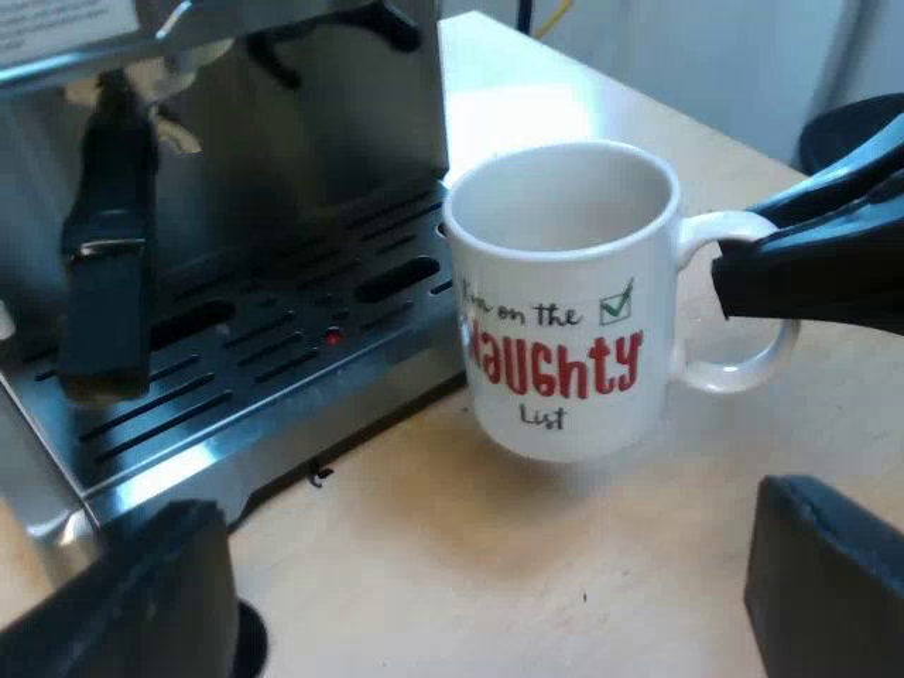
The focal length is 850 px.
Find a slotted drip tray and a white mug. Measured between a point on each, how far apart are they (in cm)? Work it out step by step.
Slotted drip tray: at (246, 332), depth: about 43.3 cm
White mug: at (595, 274), depth: about 26.5 cm
Offset across the image: about 15.1 cm
Depth offset = 43.3 - 26.5 = 16.8 cm
Straight-line distance = sqrt(offset across the image^2 + depth offset^2) = sqrt(15.1^2 + 16.8^2) = 22.6 cm
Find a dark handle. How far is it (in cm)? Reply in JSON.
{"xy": [108, 226], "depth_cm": 25.5}
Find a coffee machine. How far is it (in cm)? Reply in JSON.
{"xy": [228, 300], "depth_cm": 45.0}
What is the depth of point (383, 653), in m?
0.37
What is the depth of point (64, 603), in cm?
8.7
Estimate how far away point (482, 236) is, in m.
0.32
